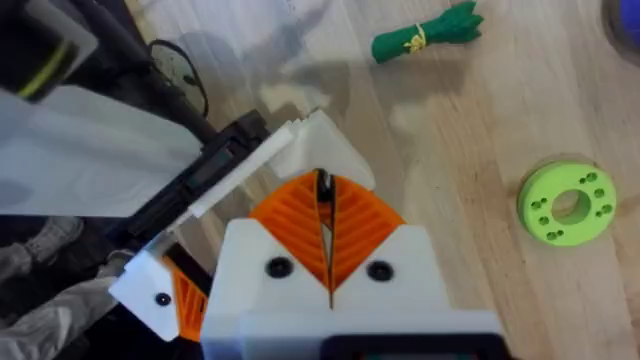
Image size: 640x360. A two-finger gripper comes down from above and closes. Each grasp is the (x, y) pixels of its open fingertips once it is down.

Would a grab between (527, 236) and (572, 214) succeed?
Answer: No

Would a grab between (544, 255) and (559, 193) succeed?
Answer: Yes

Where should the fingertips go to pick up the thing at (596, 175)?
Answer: [[562, 198], [595, 156]]

